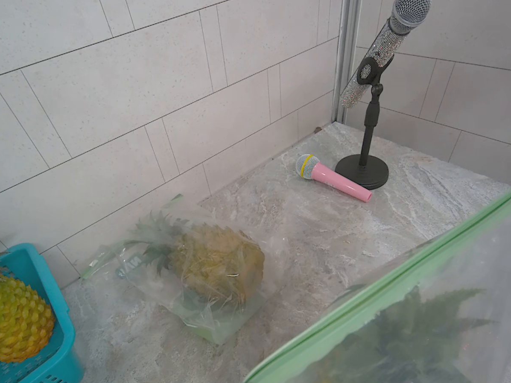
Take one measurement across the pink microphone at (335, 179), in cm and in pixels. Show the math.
Physical size ≈ 17.3 cm
Edge pixels: (296, 160), (370, 197)
Apparent size = sqrt((370 - 296)^2 + (197 - 160)^2) = 83 px
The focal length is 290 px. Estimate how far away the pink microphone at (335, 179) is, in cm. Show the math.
Depth = focal length * physical size / apparent size = 290 * 17.3 / 83 = 60.4 cm
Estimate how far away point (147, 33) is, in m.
0.451
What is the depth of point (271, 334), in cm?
43.0
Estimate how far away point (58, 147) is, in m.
0.457
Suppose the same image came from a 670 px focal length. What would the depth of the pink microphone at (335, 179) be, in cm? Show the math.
Depth = focal length * physical size / apparent size = 670 * 17.3 / 83 = 139.7 cm
